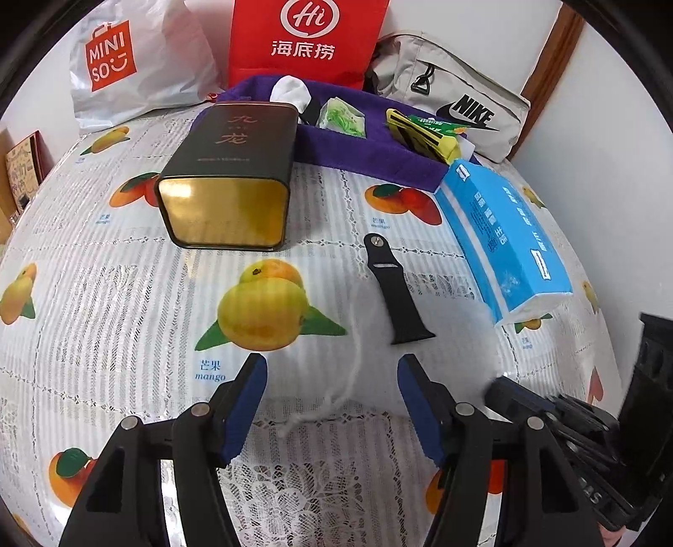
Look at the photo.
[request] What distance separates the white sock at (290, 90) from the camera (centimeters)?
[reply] 24.5 centimeters
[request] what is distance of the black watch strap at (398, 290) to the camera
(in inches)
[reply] 7.1 inches
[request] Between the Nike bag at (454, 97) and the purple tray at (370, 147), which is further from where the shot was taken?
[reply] the Nike bag
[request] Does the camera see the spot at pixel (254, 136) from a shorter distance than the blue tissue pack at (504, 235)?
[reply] yes
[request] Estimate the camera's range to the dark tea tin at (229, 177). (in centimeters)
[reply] 11.6 centimeters
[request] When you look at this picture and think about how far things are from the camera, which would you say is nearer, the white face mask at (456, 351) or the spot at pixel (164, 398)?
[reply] the spot at pixel (164, 398)
